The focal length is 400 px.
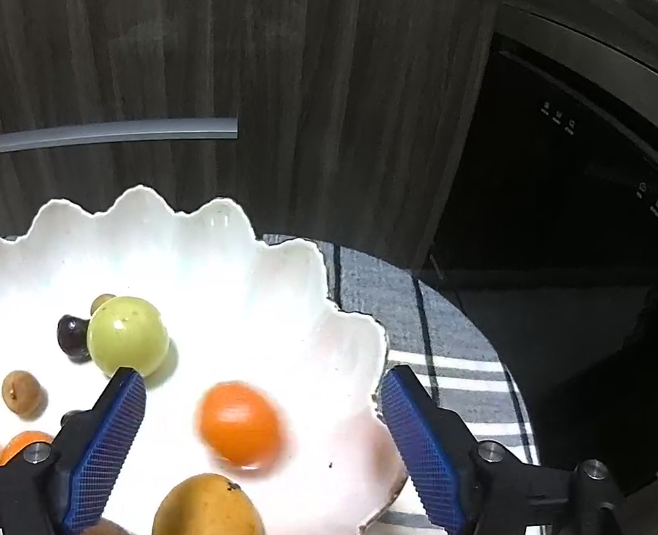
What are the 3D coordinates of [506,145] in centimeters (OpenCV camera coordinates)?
(27.8, -18.1, 54.7)

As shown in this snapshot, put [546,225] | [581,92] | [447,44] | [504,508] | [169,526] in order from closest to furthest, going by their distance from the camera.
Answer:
[504,508]
[169,526]
[581,92]
[546,225]
[447,44]

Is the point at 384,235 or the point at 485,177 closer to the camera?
the point at 485,177

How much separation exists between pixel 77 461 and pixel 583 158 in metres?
0.51

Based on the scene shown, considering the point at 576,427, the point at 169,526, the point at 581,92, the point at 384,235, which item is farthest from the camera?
the point at 384,235

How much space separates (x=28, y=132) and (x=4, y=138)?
63mm

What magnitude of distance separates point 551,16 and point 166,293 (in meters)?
0.56

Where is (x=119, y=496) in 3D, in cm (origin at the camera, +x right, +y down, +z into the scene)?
(-10.2, 11.9, 15.8)

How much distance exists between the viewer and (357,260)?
327mm

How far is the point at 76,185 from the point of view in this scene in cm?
63.0

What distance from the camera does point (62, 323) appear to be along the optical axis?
0.645 feet

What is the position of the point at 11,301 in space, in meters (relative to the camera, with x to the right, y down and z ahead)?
(-0.204, 0.023, 0.197)

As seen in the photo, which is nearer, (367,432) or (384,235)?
(367,432)

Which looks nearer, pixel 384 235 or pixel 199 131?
pixel 199 131

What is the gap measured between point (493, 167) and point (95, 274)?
57.7 centimetres

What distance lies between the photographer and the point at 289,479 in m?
0.18

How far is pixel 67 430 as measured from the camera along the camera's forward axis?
7.2 cm

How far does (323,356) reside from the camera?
0.656 feet

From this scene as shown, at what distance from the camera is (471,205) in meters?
0.67

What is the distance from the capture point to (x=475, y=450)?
3.13 inches

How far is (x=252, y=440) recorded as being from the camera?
0.520 ft

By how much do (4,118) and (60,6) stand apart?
0.796ft

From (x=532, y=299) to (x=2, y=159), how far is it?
3.097 ft
